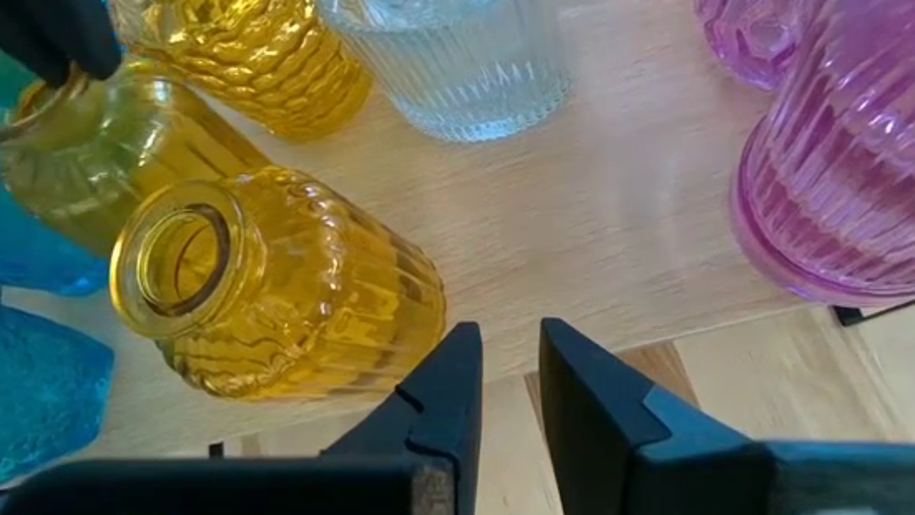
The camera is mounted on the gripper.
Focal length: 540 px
What's the spacing between the jaw tips and the ribbed amber vase at (274, 291)? No need to be exact. 52 mm.
